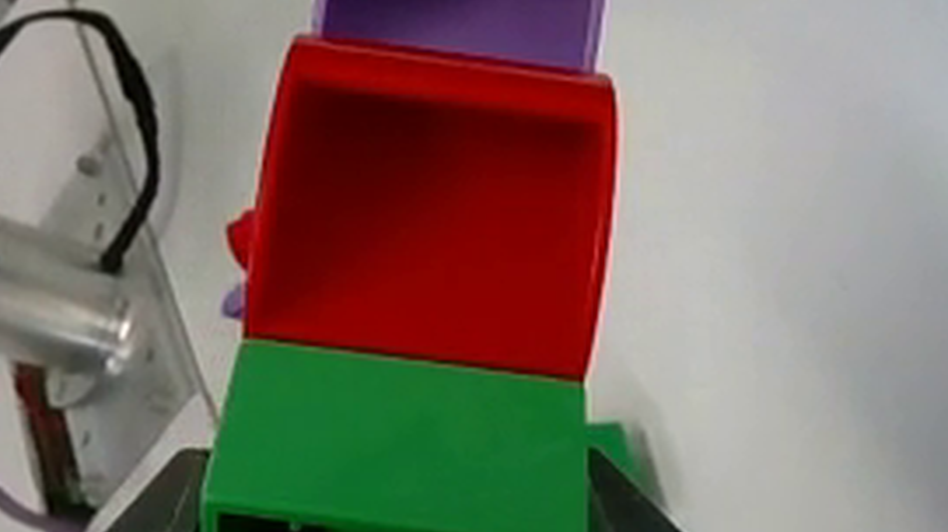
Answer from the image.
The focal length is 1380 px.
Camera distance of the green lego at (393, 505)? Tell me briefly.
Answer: From the lens, the green lego at (393, 505) is about 4.4in away.
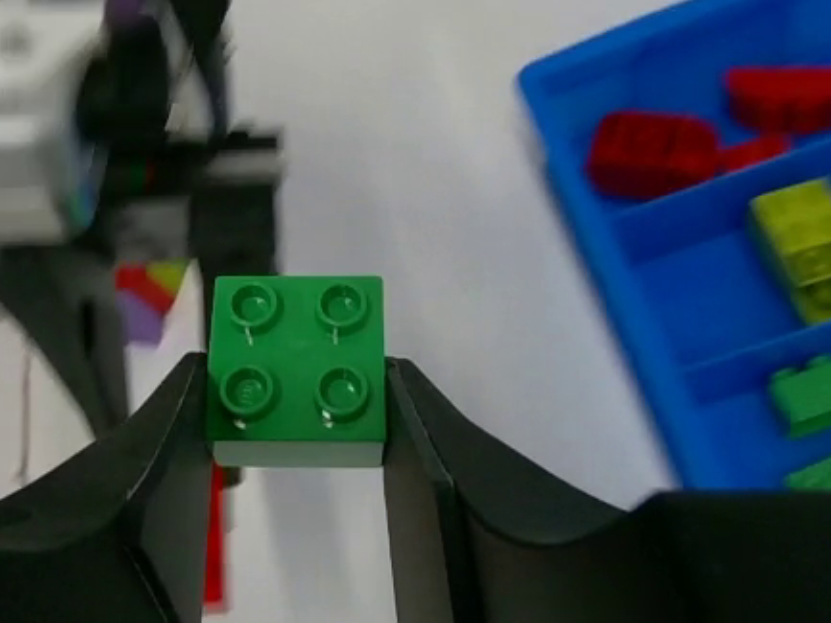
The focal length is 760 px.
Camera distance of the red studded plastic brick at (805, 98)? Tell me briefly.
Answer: From the lens, the red studded plastic brick at (805, 98) is about 15.0in away.
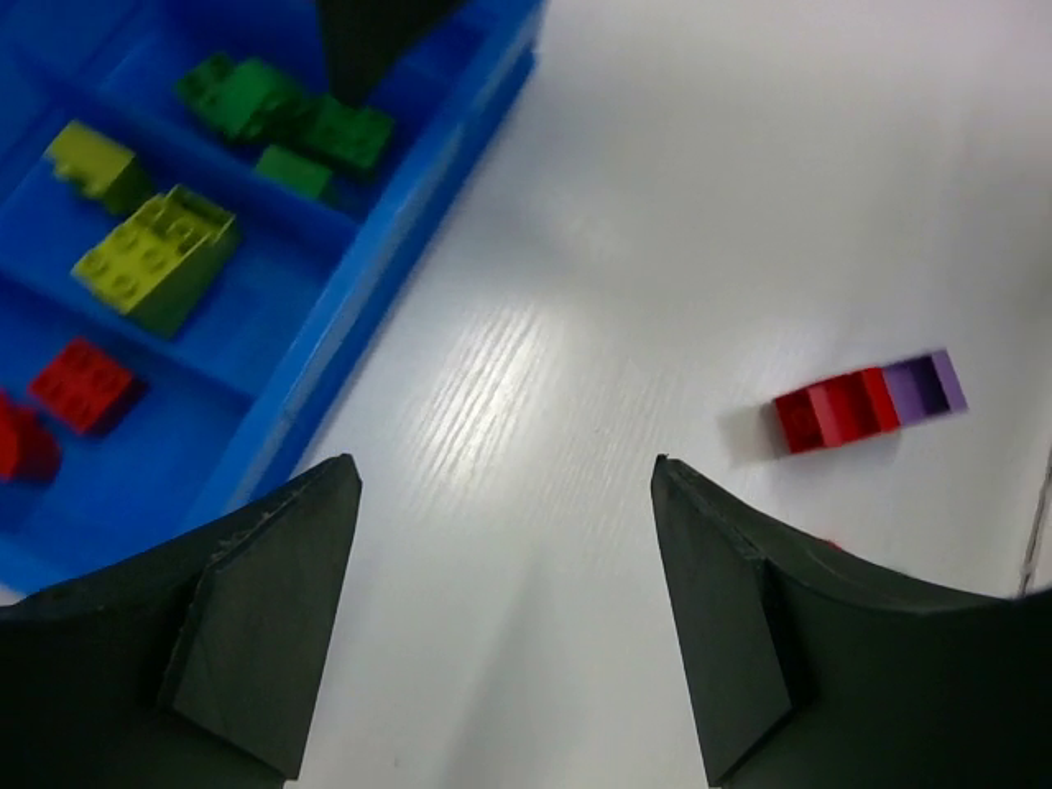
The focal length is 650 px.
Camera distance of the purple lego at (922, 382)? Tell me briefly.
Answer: From the lens, the purple lego at (922, 382) is about 12.4in away.
